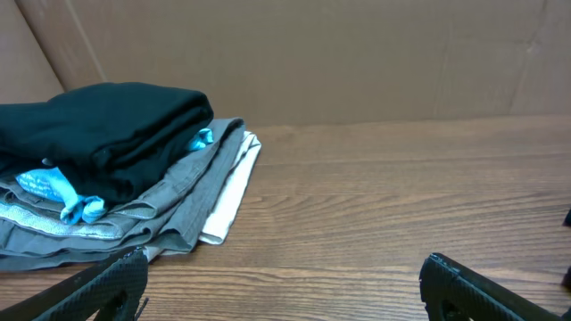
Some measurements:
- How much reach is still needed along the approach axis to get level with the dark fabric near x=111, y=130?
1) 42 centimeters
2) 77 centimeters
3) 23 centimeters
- 3) 23 centimeters
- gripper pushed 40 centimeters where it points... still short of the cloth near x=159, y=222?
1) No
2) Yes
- 1) No
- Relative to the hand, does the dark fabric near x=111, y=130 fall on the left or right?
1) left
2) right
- 1) left
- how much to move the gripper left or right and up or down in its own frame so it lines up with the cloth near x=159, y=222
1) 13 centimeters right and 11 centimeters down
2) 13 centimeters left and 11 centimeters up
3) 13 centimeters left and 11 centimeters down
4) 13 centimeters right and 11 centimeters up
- 3) 13 centimeters left and 11 centimeters down
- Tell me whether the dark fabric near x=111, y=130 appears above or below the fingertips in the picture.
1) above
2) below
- 1) above
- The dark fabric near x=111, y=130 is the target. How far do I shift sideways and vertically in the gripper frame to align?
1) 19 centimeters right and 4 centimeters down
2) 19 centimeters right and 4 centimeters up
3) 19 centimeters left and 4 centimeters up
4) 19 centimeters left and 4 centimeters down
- 4) 19 centimeters left and 4 centimeters down
